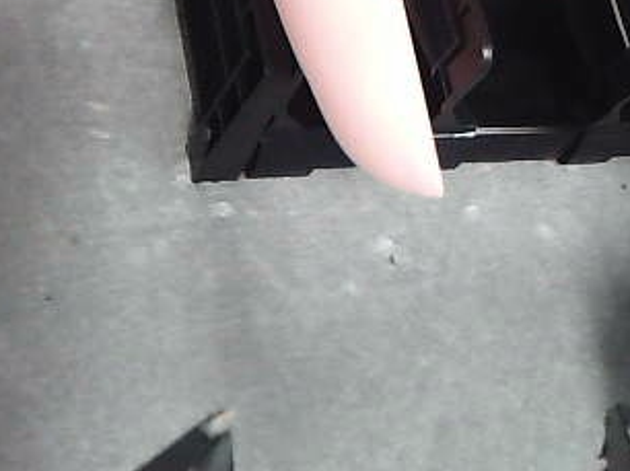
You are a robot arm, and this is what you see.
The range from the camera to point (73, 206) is 31 cm.
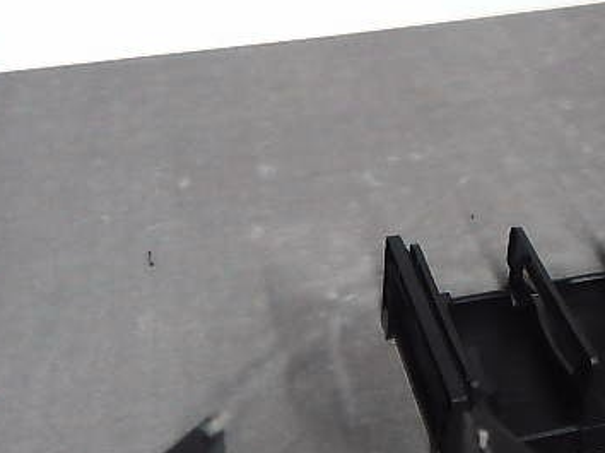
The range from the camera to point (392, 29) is 79 cm.
